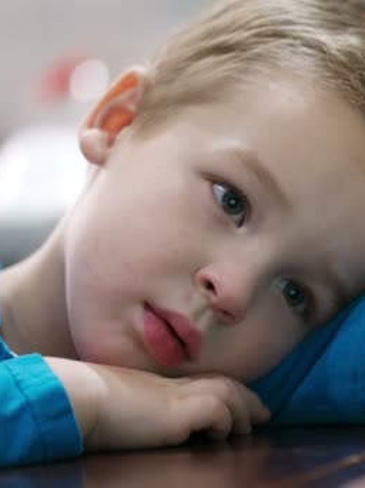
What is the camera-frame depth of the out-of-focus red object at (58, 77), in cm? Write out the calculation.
Opposite edges: (69, 55), (47, 101)
Actual size across the line of sight ≈ 7.9 cm
Size in the image = √((69 - 47)² + (101 - 55)²) = 51 px
Focal length ≈ 1990 px
Distance from the camera = focal length · actual size / size in the image = 1990 · 7.9 / 51 = 308.3 cm
